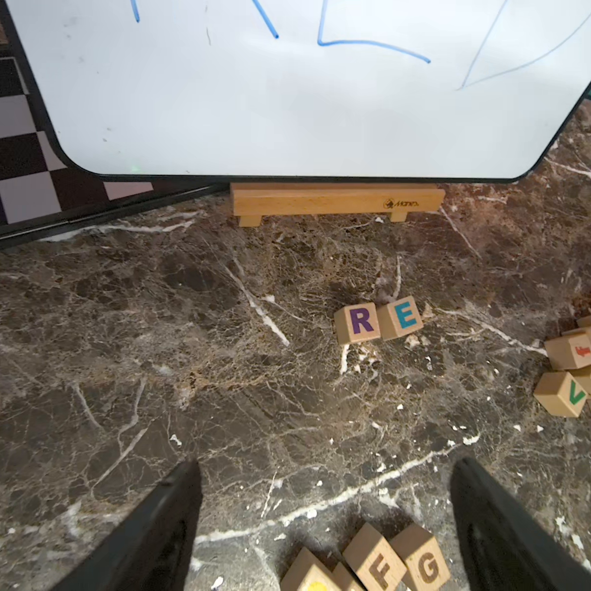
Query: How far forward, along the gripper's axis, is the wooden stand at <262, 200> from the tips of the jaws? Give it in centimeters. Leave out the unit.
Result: 19.3
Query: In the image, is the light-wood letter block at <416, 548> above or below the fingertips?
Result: below
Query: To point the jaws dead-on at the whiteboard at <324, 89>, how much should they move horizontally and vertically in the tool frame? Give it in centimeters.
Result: right by 0.3 / up by 9.9
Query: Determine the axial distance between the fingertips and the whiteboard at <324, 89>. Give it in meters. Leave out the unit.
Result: 0.201
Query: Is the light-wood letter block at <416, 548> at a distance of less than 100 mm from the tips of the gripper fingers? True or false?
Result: false
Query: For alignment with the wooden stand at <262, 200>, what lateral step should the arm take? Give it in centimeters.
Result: left by 4.5
